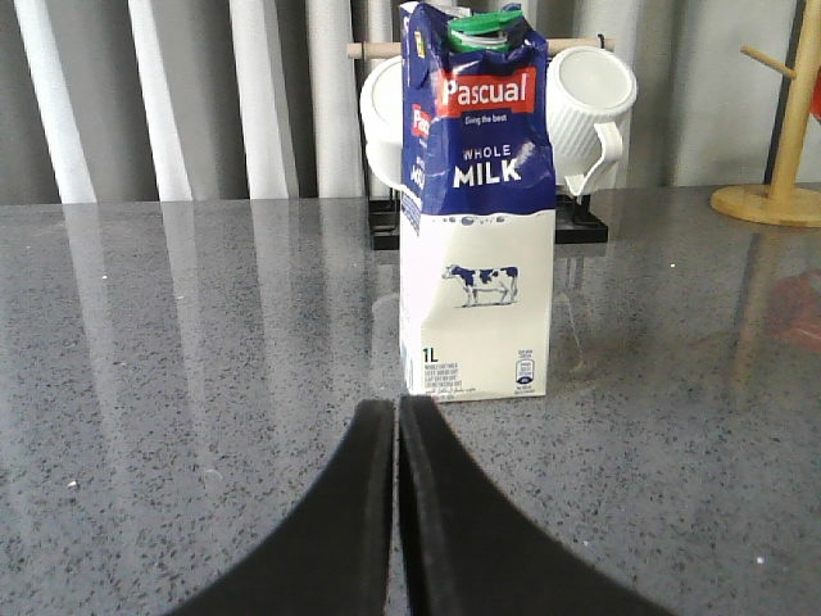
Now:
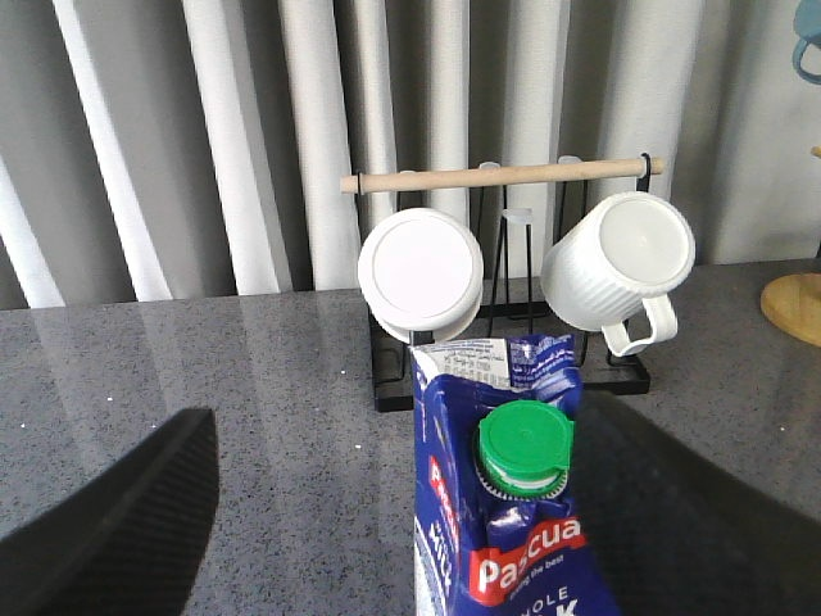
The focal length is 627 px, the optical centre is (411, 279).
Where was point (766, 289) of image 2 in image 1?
[715, 192]
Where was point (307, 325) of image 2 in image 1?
[311, 213]
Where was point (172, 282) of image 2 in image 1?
[193, 185]
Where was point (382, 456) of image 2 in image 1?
[376, 269]
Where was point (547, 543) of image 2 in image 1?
[493, 98]
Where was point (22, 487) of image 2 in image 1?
[61, 280]
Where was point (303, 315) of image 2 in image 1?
[308, 208]
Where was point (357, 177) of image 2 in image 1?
[361, 44]
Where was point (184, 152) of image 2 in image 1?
[212, 63]
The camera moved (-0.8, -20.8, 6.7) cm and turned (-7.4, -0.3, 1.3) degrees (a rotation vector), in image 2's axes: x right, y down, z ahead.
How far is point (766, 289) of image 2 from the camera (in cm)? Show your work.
Same point in image 1: (715, 192)
Lens distortion: small
With the camera's turn undone = (715, 192) rotated by (7.4, 0.3, -1.3) degrees = (725, 100)
Parallax in y = 100 - 289 = -189 px
Pixels from centre = 100 - 279 = -179 px
Depth = (focal length × move down - pixels from centre × move ahead) / parallax = (627 × (-20.8) - (-179) × 6.7) / (-189) = (-13041.6 - (-1199.3)) / (-189) = -11842.3 / (-189) = 62.7 cm
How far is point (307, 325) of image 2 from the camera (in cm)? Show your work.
Same point in image 1: (311, 213)
Lens distortion: small
With the camera's turn undone = (311, 213) rotated by (7.4, 0.3, -1.3) degrees = (310, 132)
Parallax in y = 132 - 325 = -193 px
Pixels from centre = 132 - 279 = -147 px
Depth = (focal length × move down - pixels from centre × move ahead) / parallax = (627 × (-20.8) - (-147) × 6.7) / (-193) = (-13041.6 - (-984.9)) / (-193) = -12056.7 / (-193) = 62.5 cm
